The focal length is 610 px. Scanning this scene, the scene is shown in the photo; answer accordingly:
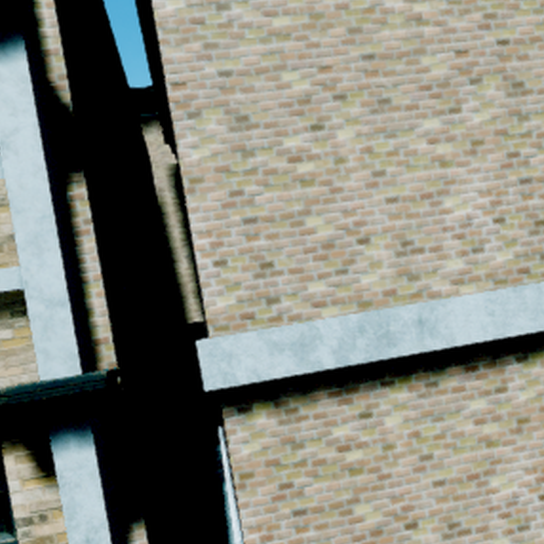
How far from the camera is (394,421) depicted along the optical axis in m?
4.74

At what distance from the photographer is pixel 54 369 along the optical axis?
170 inches

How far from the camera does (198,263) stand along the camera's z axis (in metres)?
4.73

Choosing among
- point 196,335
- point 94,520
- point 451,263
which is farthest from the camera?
point 196,335

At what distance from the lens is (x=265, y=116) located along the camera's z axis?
4926 mm

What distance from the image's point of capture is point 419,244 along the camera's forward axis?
4939mm

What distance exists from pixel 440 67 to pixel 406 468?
3.26m

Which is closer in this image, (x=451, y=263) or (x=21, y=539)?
(x=21, y=539)

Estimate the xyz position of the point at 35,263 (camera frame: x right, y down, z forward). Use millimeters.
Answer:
(-1682, -36, 4408)

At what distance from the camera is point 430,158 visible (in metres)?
5.04

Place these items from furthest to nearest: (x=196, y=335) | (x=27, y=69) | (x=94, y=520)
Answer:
1. (x=196, y=335)
2. (x=27, y=69)
3. (x=94, y=520)

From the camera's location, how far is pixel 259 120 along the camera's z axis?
4920 mm

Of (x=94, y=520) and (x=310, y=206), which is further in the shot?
(x=310, y=206)

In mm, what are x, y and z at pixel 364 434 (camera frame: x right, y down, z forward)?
(736, 1307, 4702)

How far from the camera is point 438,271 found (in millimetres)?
4930

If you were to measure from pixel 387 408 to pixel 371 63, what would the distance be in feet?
9.05

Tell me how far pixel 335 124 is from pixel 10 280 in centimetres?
274

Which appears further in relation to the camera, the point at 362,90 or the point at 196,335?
the point at 196,335

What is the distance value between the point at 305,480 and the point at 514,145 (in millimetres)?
3223

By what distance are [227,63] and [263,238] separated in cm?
138

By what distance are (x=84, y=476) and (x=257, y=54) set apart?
3460 millimetres

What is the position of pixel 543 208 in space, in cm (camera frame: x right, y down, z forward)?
(225, -50, 509)

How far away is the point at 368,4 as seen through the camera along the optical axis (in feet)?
16.8
